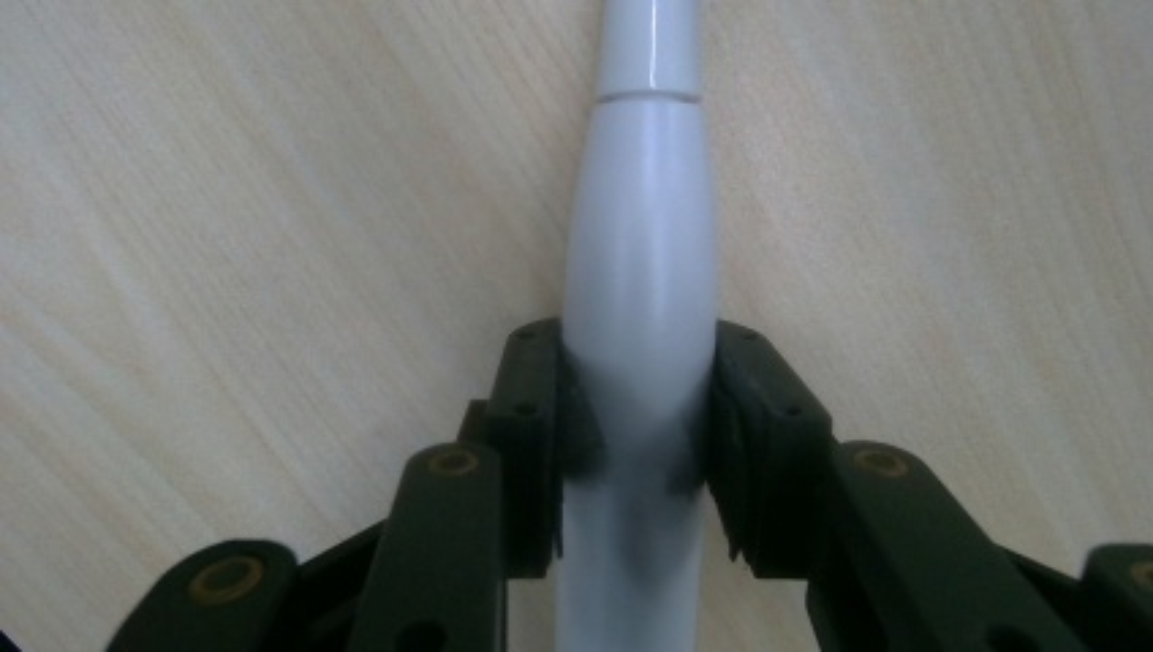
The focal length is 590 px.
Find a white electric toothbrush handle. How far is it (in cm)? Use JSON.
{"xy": [640, 313], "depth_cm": 7.9}
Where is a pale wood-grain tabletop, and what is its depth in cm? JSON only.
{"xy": [246, 205], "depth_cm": 10.3}
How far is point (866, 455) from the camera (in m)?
0.069
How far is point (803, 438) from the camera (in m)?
0.069
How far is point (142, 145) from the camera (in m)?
0.101
